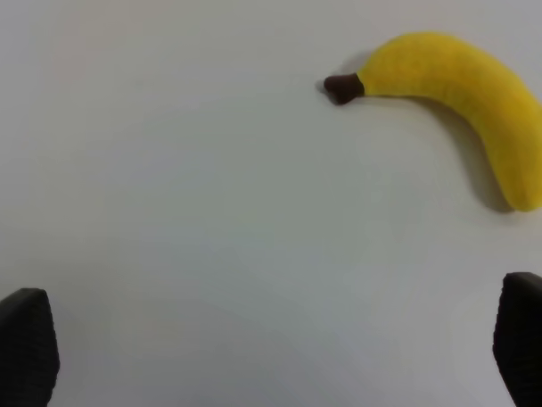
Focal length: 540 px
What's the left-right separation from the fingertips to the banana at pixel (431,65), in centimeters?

right by 12.9cm

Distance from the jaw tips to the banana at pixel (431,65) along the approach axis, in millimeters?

313mm

